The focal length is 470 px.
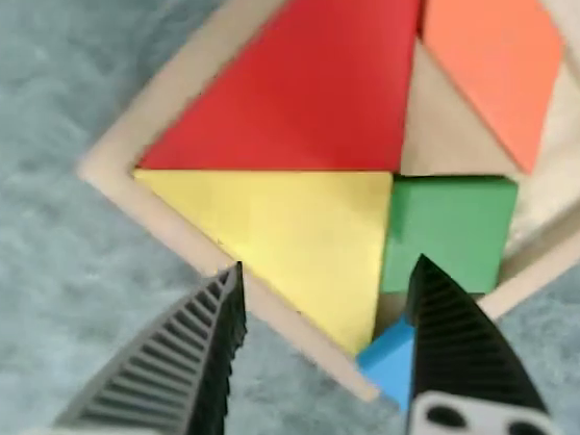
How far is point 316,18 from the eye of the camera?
10.8cm

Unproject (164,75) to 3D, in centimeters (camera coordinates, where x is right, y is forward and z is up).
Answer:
(-3.0, 11.3, 3.4)

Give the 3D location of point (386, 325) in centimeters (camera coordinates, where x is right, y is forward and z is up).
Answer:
(3.2, 15.4, -3.5)

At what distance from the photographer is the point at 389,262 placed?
0.138 m

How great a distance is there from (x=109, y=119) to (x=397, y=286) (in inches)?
3.72

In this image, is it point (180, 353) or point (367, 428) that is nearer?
point (180, 353)

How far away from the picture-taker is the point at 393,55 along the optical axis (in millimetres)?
112

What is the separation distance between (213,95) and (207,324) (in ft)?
0.180

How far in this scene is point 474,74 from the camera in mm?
115

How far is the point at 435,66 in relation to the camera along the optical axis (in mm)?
114

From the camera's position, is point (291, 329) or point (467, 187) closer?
point (467, 187)

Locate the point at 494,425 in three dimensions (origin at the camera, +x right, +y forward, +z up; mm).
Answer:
(31, 72, -32)

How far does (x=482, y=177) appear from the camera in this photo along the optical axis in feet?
0.421

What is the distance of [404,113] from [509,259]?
0.206 ft

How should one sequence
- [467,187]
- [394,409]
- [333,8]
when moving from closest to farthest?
1. [333,8]
2. [467,187]
3. [394,409]

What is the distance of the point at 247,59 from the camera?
112 mm

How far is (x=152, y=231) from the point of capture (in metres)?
0.134

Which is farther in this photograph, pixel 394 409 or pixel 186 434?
pixel 394 409

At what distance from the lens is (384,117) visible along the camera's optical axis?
119mm

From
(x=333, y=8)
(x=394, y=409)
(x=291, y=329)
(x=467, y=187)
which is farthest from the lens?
(x=394, y=409)

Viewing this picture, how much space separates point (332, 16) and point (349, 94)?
0.061 feet

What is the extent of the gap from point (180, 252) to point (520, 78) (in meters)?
0.102
